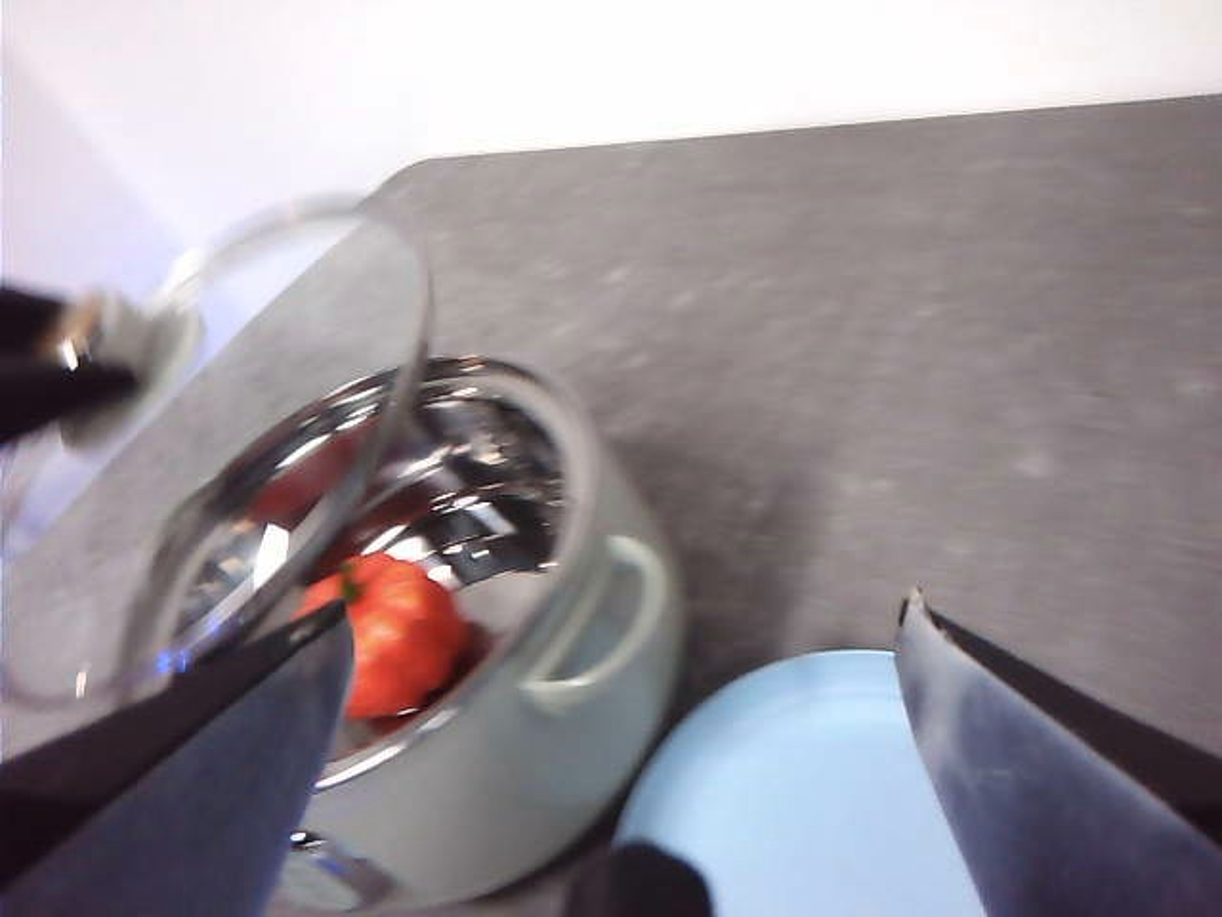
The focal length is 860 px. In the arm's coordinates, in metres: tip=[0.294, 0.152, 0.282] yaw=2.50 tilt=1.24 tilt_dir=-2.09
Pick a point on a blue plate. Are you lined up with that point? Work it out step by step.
Blue plate: at (791, 791)
Spot straight below the gripper: below the image
Gap right in the image ≈ -0.006 m
Gap up in the image ≈ 0.102 m
Image right, in the arm's axes = (cos(yaw), sin(yaw)) = (cos(2.50), sin(2.50)) = (-0.801, 0.598)
Image up, in the arm's axes = (-sin(yaw), cos(yaw)) = (-0.598, -0.801)
Move = gap right × image right + gap up × image up = -0.006 × (-0.801, 0.598) + 0.102 × (-0.598, -0.801) = (-0.056, -0.085) m
New position = tip + move = (0.294, 0.152) + (-0.056, -0.085) = (0.238, 0.067) m
Length of the move = √((-0.056)² + (-0.085)²) = 0.102 m
Lined up (within 0.02 m)? 0.102 ≥ 0.02, so no
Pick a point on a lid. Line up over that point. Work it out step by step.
Lid: at (180, 545)
Spot straight below the gripper: below the image
Gap right in the image ≈ -0.289 m
Gap up in the image ≈ 0.221 m
Image right, in the arm's axes = (cos(yaw), sin(yaw)) = (cos(2.50), sin(2.50)) = (-0.801, 0.598)
Image up, in the arm's axes = (-sin(yaw), cos(yaw)) = (-0.598, -0.801)
Move = gap right × image right + gap up × image up = -0.289 × (-0.801, 0.598) + 0.221 × (-0.598, -0.801) = (0.099, -0.350) m
New position = tip + move = (0.294, 0.152) + (0.099, -0.350) = (0.393, -0.198) m
Length of the move = √(0.099² + (-0.350)²) = 0.364 m
Already lined up (within 0.02 m)? 0.364 ≥ 0.02, so no
